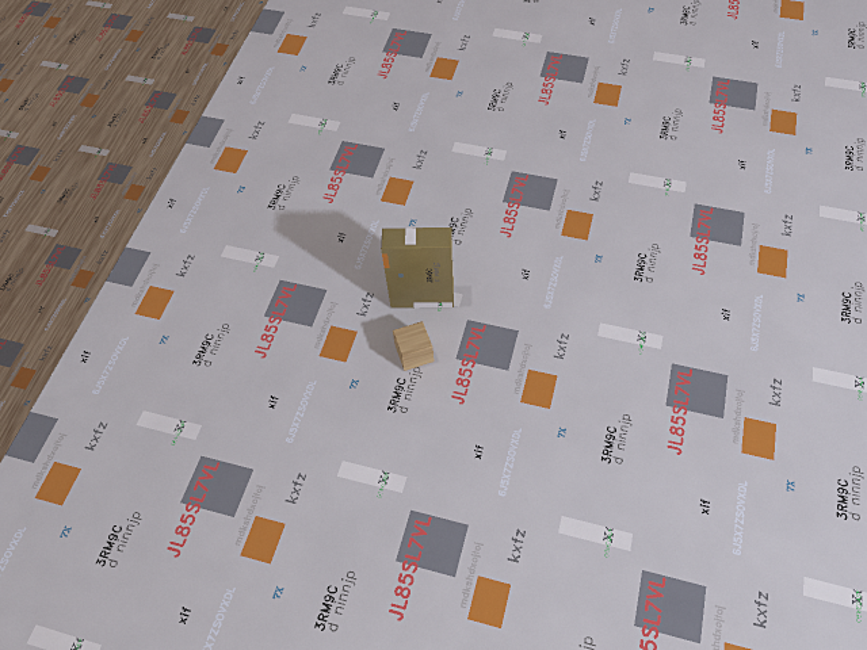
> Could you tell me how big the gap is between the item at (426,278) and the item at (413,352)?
27 millimeters
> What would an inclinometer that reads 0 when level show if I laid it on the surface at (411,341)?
0°
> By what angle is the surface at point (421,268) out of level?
90°
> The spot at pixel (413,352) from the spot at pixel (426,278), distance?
60 millimeters
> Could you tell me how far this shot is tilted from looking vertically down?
31°
